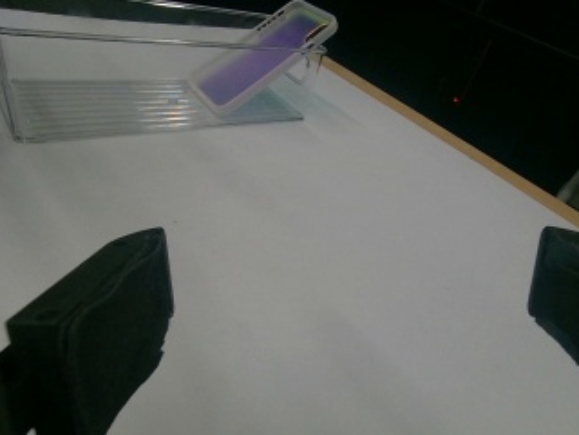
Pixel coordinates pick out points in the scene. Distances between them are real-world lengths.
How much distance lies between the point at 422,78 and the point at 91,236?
1750 mm

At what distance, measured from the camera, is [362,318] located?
22.3 cm

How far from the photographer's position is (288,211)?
0.937 ft

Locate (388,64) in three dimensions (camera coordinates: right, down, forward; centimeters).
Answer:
(44.4, -68.4, 172.8)

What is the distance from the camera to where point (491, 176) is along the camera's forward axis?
1.385 feet

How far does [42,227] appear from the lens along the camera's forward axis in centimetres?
22.2

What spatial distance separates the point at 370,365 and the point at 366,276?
2.54 inches

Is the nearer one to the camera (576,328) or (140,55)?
(576,328)

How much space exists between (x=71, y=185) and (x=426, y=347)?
0.23m

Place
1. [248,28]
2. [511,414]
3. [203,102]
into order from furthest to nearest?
1. [248,28]
2. [203,102]
3. [511,414]

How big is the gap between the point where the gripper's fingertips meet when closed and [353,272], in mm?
145

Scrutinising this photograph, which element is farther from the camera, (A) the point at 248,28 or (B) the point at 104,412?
(A) the point at 248,28

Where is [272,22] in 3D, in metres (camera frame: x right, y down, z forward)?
(-0.017, -0.205, 0.415)

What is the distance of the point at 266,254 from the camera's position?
9.66 inches

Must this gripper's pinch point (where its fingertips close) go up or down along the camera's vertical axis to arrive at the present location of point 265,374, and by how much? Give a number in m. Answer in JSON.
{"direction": "down", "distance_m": 0.066}

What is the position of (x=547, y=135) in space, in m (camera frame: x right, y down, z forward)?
(1.017, -0.324, 1.473)

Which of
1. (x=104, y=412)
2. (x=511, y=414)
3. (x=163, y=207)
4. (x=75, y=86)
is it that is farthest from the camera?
(x=75, y=86)

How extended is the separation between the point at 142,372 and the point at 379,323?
0.17 metres

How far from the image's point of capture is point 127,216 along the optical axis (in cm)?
24.3

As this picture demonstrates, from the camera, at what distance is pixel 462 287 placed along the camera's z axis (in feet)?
0.87

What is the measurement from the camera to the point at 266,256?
0.24 metres

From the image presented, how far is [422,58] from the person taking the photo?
165.8 cm

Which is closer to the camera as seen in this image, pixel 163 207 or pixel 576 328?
pixel 576 328

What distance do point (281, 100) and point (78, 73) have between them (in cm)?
19.3

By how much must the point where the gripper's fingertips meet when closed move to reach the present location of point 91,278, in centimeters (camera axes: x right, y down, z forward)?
(-4.9, 0.3, -4.6)

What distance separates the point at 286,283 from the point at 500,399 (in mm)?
131

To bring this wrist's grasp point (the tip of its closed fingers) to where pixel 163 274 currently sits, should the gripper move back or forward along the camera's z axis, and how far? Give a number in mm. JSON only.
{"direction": "back", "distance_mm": 32}
